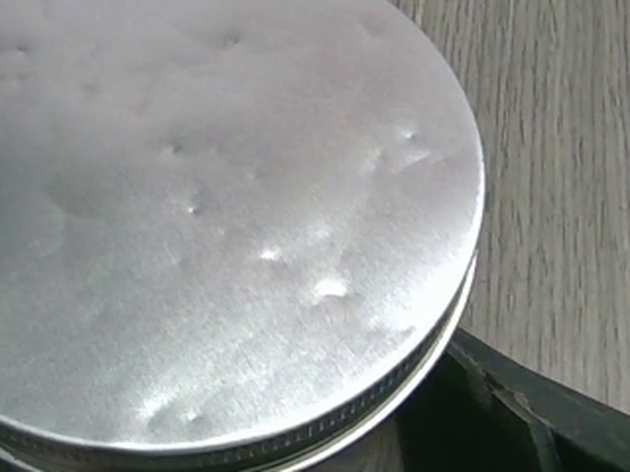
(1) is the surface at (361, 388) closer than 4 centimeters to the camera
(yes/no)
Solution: No.
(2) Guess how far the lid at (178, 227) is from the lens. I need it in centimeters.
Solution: Around 9.1 centimeters.
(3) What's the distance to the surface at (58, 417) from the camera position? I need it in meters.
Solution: Around 0.078 meters.
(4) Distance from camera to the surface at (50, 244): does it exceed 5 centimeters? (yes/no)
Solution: Yes.
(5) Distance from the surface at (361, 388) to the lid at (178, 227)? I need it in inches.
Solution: Around 1.1 inches.
